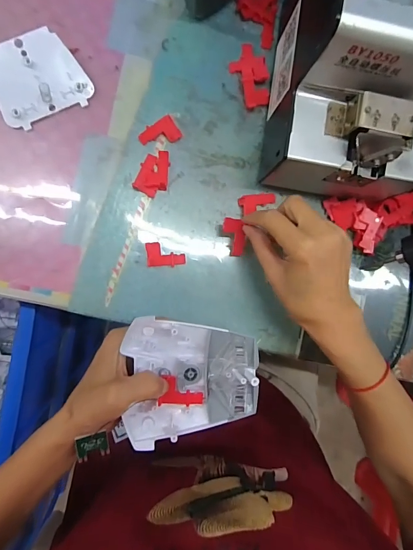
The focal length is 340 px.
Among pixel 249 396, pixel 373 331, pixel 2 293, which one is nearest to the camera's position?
pixel 249 396

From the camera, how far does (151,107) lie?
1.086 feet

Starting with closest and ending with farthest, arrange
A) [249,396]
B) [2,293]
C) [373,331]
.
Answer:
[249,396] < [2,293] < [373,331]

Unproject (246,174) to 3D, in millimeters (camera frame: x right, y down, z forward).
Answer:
(40, -101, 343)

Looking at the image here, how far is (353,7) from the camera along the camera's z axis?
201 mm

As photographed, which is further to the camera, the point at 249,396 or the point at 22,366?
the point at 22,366

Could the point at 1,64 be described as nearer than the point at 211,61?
Yes

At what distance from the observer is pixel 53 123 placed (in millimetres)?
320

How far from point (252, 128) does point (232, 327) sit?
0.200m

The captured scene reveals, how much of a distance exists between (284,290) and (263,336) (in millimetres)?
90

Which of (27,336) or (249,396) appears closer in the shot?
(249,396)

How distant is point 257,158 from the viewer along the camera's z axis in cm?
34.2

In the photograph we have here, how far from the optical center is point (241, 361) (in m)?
0.286

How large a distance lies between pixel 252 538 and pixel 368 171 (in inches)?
11.33

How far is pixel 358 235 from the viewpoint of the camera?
0.346 metres

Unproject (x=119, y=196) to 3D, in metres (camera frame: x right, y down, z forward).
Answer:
(-0.084, -0.075, 0.327)

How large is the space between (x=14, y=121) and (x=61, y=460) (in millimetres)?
299

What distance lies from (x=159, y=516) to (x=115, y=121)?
1.112ft

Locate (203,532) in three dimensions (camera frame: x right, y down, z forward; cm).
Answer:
(-0.2, 17.7, 23.5)

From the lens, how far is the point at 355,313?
283mm

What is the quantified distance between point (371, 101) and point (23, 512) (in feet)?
1.433

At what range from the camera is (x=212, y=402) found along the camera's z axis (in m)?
0.285

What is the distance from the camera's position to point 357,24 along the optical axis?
20.2cm
